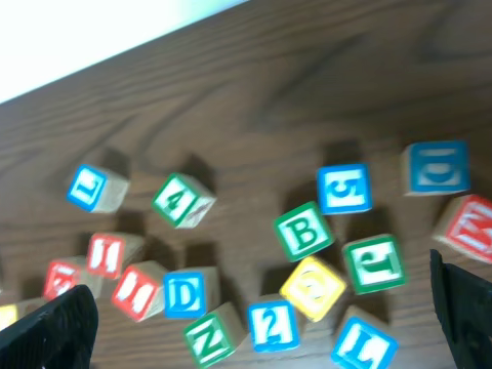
Project the centers of the yellow cube at (313, 288) and the wooden cube at (137, 297) onto the image's horizontal axis. Which end of the resulting interval, right or left, comes from the wooden cube at (137, 297)?
left

If the blue block at (342, 179) and the wooden cube at (137, 297) swapped places, which way would the wooden cube at (137, 297) have to move across the image, left or right?
right

If the robot visits the blue-faced cube at (436, 160) first and then the blue block at (342, 179), which way does it travel between them, left or right?
left

Would light from a torch held at the blue-faced cube at (436, 160) have to travel right or left across the picture to reach the yellow cube at (313, 288)?
left

